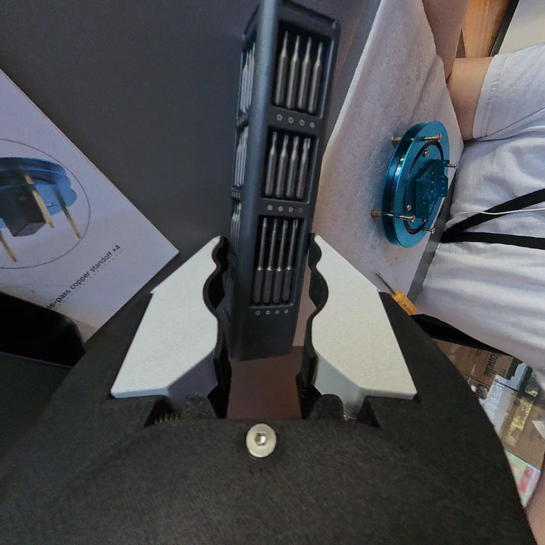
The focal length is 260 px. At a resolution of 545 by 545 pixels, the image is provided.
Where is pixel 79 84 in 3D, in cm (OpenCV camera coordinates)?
(-7.4, -7.2, 9.4)

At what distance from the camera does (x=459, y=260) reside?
1.275 ft

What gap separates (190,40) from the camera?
113 millimetres

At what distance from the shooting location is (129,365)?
0.069 metres

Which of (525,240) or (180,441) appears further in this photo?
(525,240)

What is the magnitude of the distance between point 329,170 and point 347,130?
35 mm

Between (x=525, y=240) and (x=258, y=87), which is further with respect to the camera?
(x=525, y=240)

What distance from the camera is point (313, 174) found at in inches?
5.03

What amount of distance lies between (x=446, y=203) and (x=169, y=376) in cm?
46.5

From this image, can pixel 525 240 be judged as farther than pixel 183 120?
Yes

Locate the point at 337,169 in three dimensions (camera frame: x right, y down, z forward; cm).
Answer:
(5.2, -8.4, 20.3)

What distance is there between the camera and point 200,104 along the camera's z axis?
12.4 cm

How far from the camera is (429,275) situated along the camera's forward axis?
1.421ft

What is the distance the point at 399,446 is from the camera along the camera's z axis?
0.051 metres

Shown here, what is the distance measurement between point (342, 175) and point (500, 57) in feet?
1.013

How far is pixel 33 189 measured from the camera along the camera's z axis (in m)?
0.094

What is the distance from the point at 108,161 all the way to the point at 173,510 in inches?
4.77

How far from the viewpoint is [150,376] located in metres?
0.067

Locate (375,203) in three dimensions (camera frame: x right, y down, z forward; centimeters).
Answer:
(10.3, -7.0, 25.6)

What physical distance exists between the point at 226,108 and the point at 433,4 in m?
0.258

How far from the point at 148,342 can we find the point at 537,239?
426 mm

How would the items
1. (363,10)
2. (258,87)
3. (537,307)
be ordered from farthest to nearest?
(537,307) → (363,10) → (258,87)

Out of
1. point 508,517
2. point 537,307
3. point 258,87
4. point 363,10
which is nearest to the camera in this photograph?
point 508,517
